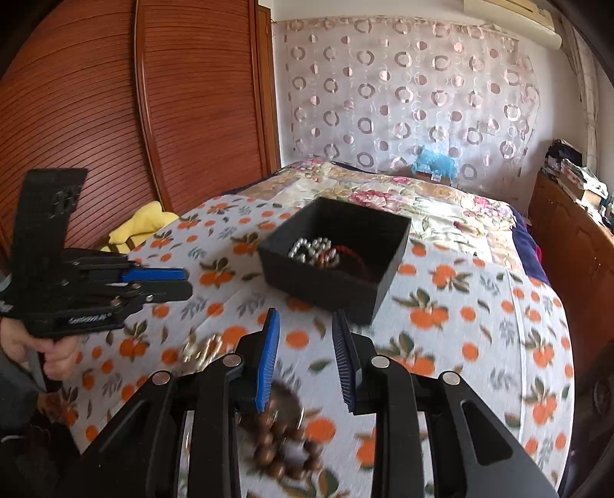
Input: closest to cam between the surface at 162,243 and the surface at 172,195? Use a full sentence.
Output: In the depth comparison of the surface at 162,243 and the surface at 172,195, the closer one is the surface at 162,243.
